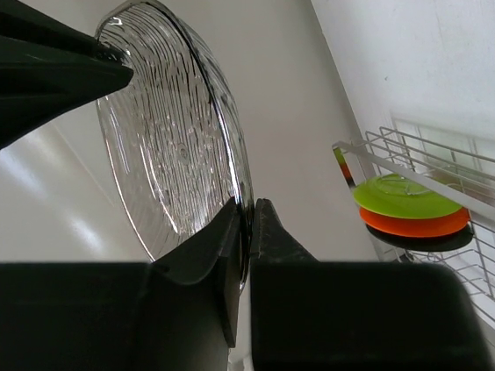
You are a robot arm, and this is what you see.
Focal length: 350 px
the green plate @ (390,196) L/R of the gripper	right
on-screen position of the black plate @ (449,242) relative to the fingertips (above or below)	below
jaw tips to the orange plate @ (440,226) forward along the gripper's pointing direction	0.141 m
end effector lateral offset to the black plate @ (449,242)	right by 0.253 m
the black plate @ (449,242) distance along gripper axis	0.130 m
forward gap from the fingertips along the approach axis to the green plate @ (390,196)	0.192 m
